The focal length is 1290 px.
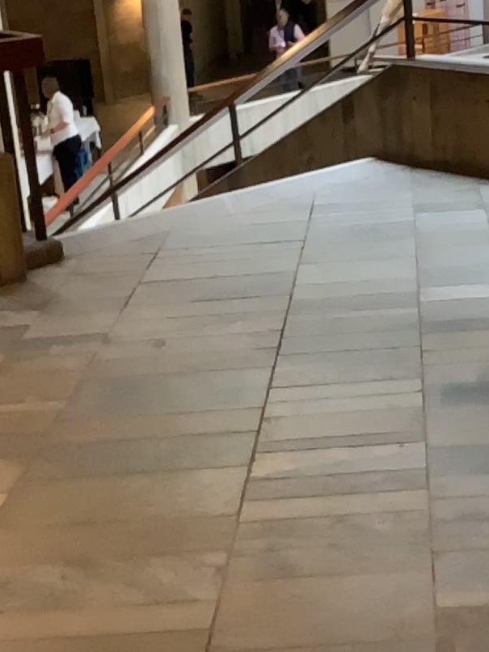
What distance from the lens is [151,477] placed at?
10.8 feet

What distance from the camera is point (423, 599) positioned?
105 inches

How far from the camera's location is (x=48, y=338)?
13.9 ft

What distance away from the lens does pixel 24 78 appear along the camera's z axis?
4993 mm

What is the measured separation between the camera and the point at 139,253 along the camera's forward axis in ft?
16.5

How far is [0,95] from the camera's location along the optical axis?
491 centimetres

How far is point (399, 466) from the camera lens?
3.21 meters

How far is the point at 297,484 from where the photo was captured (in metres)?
3.18

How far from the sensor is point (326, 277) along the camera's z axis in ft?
14.9
